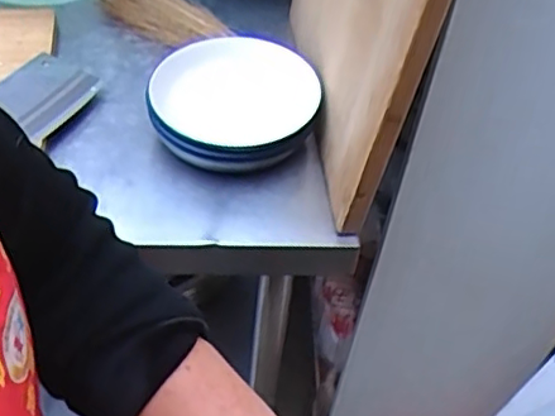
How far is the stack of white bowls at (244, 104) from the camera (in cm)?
86.0
